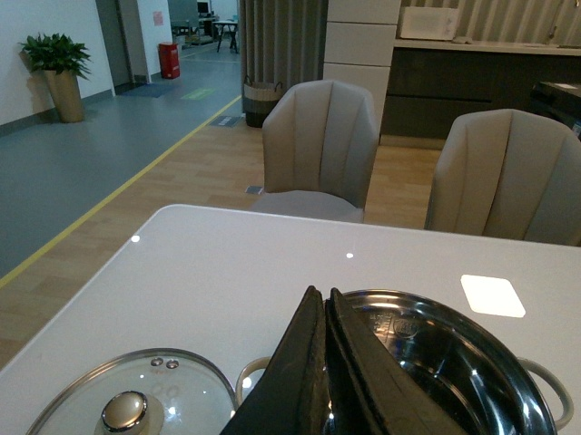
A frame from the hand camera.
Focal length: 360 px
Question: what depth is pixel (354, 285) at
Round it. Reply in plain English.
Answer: Measured from the camera, pixel (354, 285) is 0.65 m away.

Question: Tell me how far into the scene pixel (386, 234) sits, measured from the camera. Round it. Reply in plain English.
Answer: In camera coordinates, pixel (386, 234) has a depth of 0.80 m.

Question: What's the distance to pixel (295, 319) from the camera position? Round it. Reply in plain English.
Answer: The distance between the lens and pixel (295, 319) is 0.08 m.

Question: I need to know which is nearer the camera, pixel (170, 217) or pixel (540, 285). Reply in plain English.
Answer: Of pixel (170, 217) and pixel (540, 285), the shallower in depth is pixel (540, 285).

